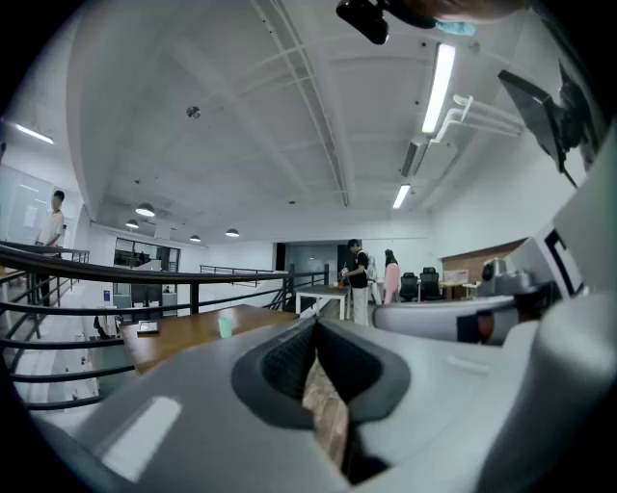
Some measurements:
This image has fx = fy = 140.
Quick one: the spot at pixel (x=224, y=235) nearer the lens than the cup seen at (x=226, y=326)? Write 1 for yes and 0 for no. 0
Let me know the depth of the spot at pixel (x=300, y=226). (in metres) 5.478
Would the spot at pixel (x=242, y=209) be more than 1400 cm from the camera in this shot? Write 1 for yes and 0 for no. 0
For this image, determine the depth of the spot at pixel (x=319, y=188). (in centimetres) 425.1
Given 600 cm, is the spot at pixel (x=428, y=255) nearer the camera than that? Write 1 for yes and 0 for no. 1
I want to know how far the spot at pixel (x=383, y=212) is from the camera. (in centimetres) 473.4
